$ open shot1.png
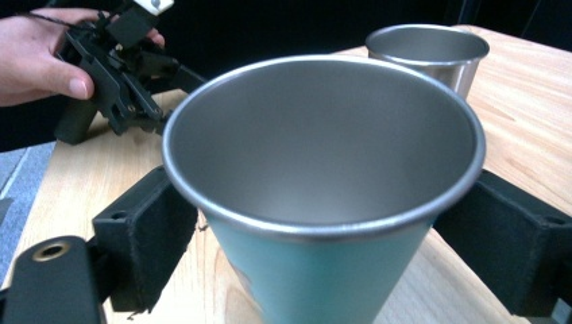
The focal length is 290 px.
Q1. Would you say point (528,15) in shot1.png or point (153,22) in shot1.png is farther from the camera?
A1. Point (528,15) in shot1.png

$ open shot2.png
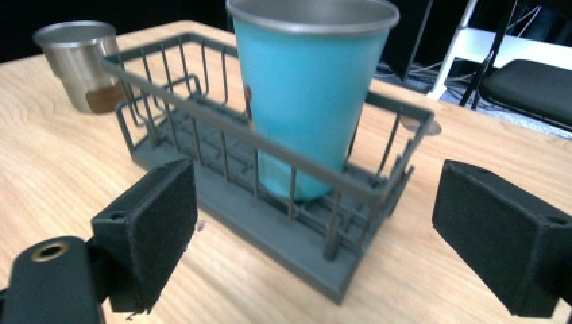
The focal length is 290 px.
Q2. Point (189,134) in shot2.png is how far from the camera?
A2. 11.0 inches

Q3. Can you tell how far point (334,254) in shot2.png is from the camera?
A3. 7.6 inches

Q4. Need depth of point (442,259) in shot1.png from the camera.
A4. 6.5 inches

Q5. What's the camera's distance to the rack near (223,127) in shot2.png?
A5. 6.7 inches

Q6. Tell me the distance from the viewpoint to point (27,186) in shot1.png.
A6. 47.7 inches

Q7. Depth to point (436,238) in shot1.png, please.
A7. 7.0 inches

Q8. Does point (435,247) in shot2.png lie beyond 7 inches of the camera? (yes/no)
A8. Yes

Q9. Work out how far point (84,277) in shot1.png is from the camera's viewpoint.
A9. 2.0 inches

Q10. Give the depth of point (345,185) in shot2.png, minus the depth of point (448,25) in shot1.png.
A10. -43.5 inches

